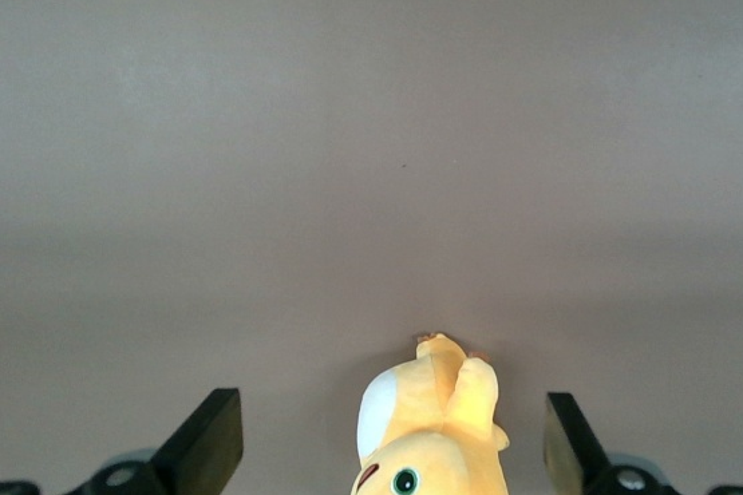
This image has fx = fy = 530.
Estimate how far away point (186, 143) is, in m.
0.534
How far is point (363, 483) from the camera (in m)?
0.468
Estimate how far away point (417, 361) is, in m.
0.516
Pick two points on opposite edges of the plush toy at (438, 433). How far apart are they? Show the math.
Physical size ≈ 14.2 cm
Endpoints: (358, 433), (504, 433)
Size in pixels = 504 - 358 = 146 px
